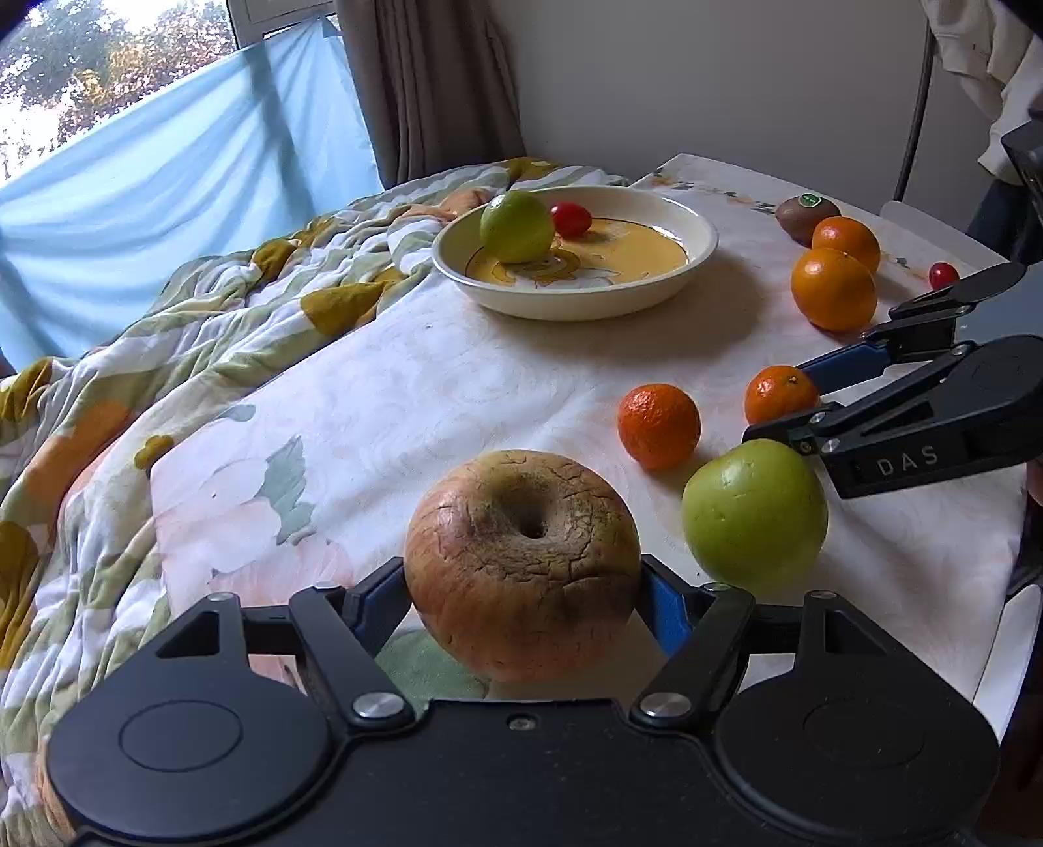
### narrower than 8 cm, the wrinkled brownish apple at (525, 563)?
yes

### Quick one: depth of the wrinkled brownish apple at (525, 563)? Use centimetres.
11.1 cm

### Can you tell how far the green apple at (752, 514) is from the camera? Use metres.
0.130 m

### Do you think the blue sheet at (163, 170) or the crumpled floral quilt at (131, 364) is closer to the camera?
the crumpled floral quilt

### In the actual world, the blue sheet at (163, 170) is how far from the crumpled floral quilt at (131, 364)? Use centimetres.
75.7 cm

